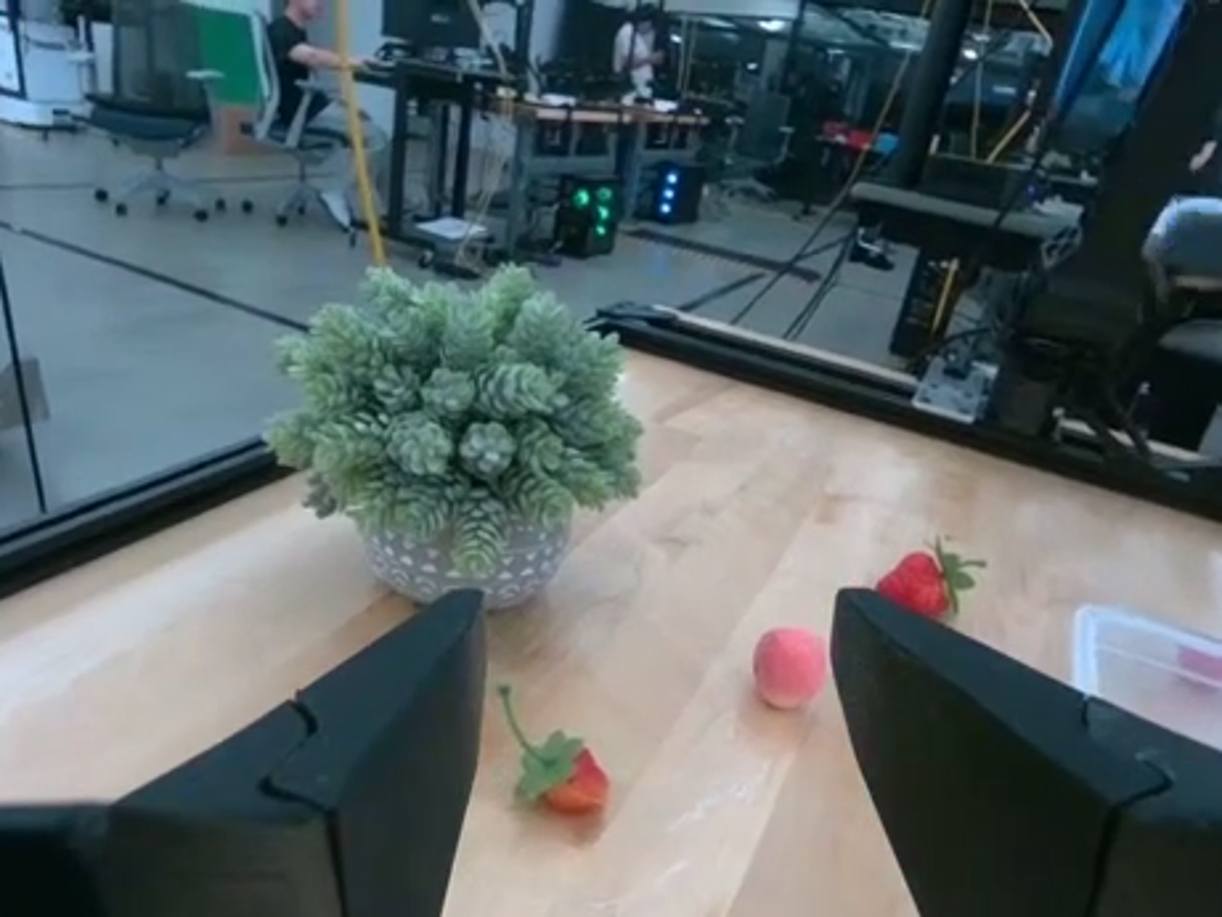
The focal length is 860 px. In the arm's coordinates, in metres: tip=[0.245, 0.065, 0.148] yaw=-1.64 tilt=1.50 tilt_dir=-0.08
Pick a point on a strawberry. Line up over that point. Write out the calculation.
Strawberry: pixel (563, 780)
Going straight down, the gripper lands: below the image
Offset right in the image: about 0.002 m
Offset up in the image: about 0.125 m
Image right, in the arm's axes = (cos(yaw), sin(yaw)) = (cos(-1.64), sin(-1.64)) = (-0.069, -0.998)
Image up, in the arm's axes = (-sin(yaw), cos(yaw)) = (0.998, -0.069)
Move = offset right * image right + offset up * image up = 0.002 * (-0.069, -0.998) + 0.125 * (0.998, -0.069) = (0.125, -0.011) m
Goal = tip + move = (0.245, 0.065) + (0.125, -0.011) = (0.370, 0.054) m
Length of the move = sqrt(0.125^2 + (-0.011)^2) = 0.125 m
Lined up already (within 0.02 m)? 0.125 >= 0.02, so no
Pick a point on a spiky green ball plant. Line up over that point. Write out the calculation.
Spiky green ball plant: pixel (462, 433)
Going straight down, the gripper lands: below the image
Offset right in the image: about -0.050 m
Offset up in the image: about 0.210 m
Image right, in the arm's axes = (cos(yaw), sin(yaw)) = (cos(-1.64), sin(-1.64)) = (-0.069, -0.998)
Image up, in the arm's axes = (-sin(yaw), cos(yaw)) = (0.998, -0.069)
Move = offset right * image right + offset up * image up = -0.050 * (-0.069, -0.998) + 0.210 * (0.998, -0.069) = (0.213, 0.035) m
Goal = tip + move = (0.245, 0.065) + (0.213, 0.035) = (0.458, 0.100) m
Length of the move = sqrt(0.213^2 + 0.035^2) = 0.216 m
Lined up already (within 0.02 m)? 0.216 >= 0.02, so no
